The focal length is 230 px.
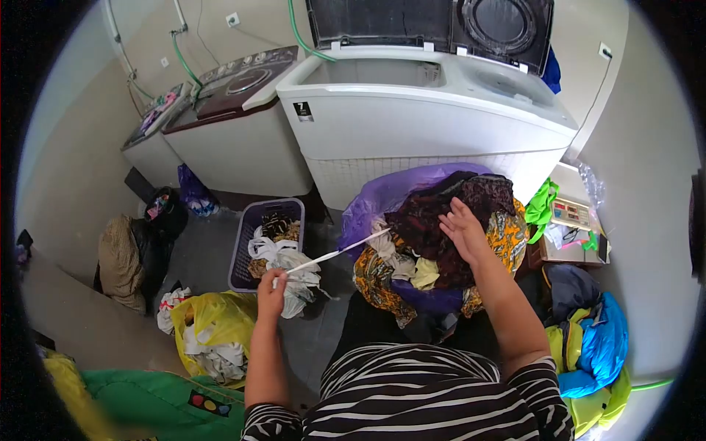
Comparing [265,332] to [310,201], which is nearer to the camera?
[265,332]

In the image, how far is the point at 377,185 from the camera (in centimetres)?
63.3

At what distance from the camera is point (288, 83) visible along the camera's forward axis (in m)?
0.584

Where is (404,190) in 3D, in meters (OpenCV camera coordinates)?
(0.106, -0.089, 0.555)

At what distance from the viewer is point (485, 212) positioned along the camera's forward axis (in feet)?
1.458

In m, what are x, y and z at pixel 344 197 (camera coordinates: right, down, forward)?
(-0.083, -0.125, 1.021)

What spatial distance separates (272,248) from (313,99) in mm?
814

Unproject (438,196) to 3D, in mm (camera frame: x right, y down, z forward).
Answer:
(173, -65, 493)

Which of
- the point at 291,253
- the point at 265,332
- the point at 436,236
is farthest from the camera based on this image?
the point at 291,253

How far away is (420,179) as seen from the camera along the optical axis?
1.853 feet

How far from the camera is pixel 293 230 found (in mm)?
1226

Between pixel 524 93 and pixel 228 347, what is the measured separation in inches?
60.80

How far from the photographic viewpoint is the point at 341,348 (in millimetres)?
544

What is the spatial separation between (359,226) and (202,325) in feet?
2.703

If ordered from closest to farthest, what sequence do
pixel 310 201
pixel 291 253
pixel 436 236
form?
pixel 436 236 < pixel 291 253 < pixel 310 201

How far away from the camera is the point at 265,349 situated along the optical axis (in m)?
0.375

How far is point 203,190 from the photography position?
4.709 ft

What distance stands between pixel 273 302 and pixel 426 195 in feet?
1.341

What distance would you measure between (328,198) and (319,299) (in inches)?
23.04

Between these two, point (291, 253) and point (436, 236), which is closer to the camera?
point (436, 236)

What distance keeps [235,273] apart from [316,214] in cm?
65.1

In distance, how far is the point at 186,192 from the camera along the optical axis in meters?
1.363
